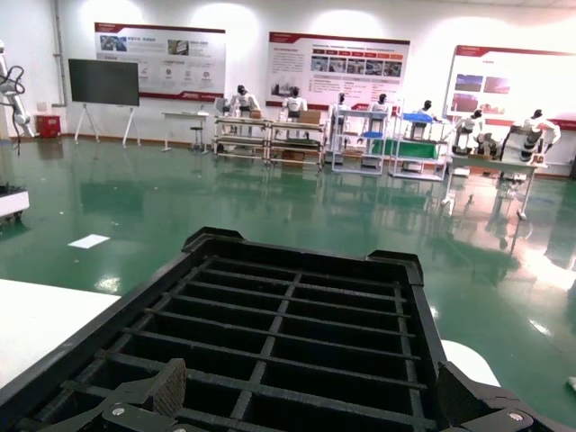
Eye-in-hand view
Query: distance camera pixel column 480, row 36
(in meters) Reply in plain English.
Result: Looks like 5.71 m.
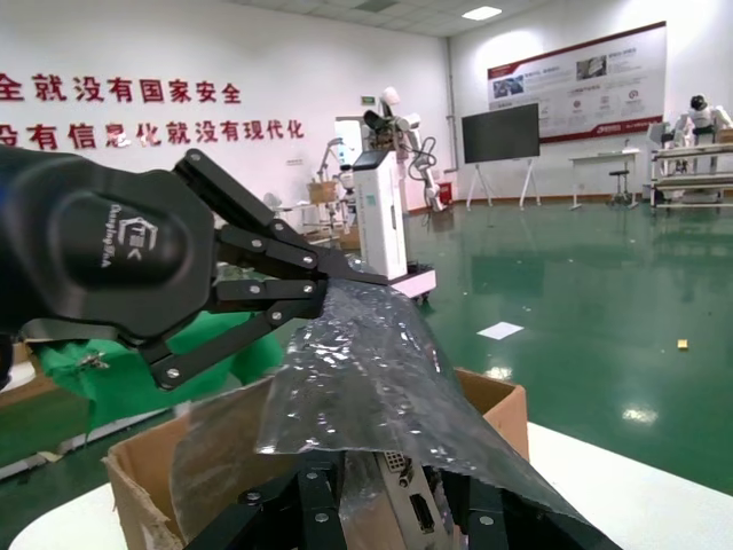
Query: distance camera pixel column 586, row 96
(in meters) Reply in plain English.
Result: Looks like 5.98 m.
